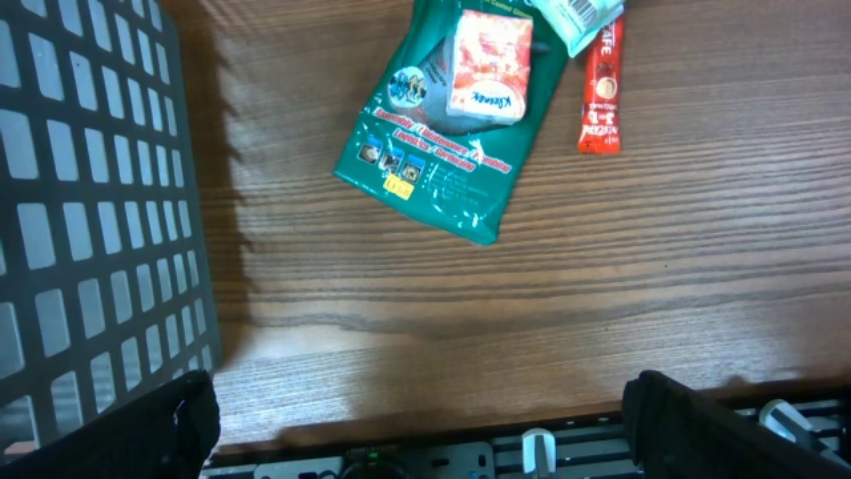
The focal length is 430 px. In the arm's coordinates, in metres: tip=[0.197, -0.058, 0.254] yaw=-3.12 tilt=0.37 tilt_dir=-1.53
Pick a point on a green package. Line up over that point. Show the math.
Green package: pixel (435, 161)
Where the gripper would land: (427, 254)
Offset right in the picture ≈ 0.005 m
Offset up in the picture ≈ 0.075 m
Picture right, in the arm's axes = (cos(yaw), sin(yaw)) = (cos(-3.12), sin(-3.12)) = (-1.000, -0.022)
Picture up, in the arm's axes = (-sin(yaw), cos(yaw)) = (0.022, -1.000)
Move = offset right × picture right + offset up × picture up = 0.005 × (-1.000, -0.022) + 0.075 × (0.022, -1.000) = (-0.003, -0.075) m
Target = tip + move = (0.197, -0.058) + (-0.003, -0.075) = (0.194, -0.133) m
Length of the move = √((-0.003)² + (-0.075)²) = 0.075 m
Lined up before moving (within 0.02 m)? 0.075 ≥ 0.02, so no
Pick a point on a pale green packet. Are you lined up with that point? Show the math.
Pale green packet: pixel (577, 28)
Where the gripper would land: (427, 254)
Offset right in the picture ≈ 0.107 m
Offset up in the picture ≈ 0.171 m
Picture right, in the arm's axes = (cos(yaw), sin(yaw)) = (cos(-3.12), sin(-3.12)) = (-1.000, -0.022)
Picture up, in the arm's axes = (-sin(yaw), cos(yaw)) = (0.022, -1.000)
Move = offset right × picture right + offset up × picture up = 0.107 × (-1.000, -0.022) + 0.171 × (0.022, -1.000) = (-0.103, -0.173) m
Target = tip + move = (0.197, -0.058) + (-0.103, -0.173) = (0.094, -0.231) m
Length of the move = √((-0.103)² + (-0.173)²) = 0.201 m
Lined up (within 0.02 m)? 0.201 ≥ 0.02, so no
